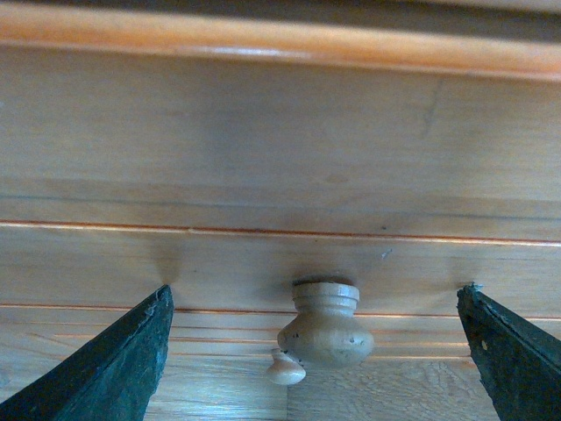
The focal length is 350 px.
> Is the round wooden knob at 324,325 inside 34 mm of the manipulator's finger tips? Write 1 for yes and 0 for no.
1
